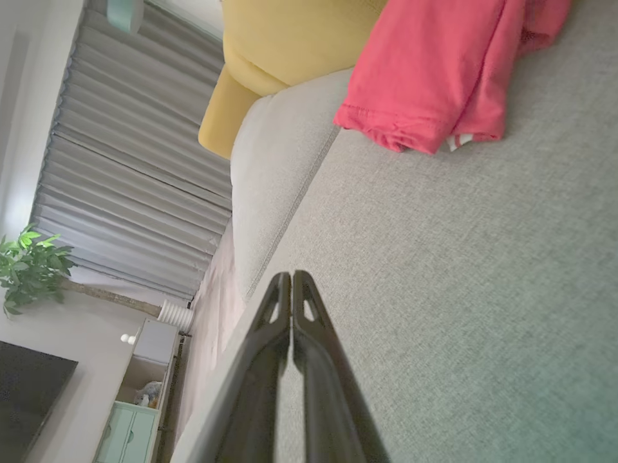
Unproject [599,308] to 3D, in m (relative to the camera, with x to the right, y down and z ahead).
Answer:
(0.102, 0.027, 0.112)

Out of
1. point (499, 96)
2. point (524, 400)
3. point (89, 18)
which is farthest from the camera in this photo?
point (89, 18)

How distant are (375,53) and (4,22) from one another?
11.720 ft

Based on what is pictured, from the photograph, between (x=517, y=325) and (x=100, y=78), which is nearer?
(x=517, y=325)

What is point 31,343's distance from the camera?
2.44 m

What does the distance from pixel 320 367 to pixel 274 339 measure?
0.01 m

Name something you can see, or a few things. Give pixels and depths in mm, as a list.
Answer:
- garment [442, 71]: 192 mm

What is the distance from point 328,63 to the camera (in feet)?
2.55

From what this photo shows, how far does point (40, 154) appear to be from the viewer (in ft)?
10.22

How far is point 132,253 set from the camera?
3.73m

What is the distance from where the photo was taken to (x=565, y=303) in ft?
0.40

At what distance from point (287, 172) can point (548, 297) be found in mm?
560

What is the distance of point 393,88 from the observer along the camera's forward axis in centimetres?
22.3

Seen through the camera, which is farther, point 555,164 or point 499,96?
point 499,96

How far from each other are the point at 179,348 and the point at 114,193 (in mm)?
1879

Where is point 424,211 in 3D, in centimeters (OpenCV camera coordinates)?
(7.0, -1.2, 20.0)

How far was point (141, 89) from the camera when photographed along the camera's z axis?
319.2 cm

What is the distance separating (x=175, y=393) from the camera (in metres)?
2.67
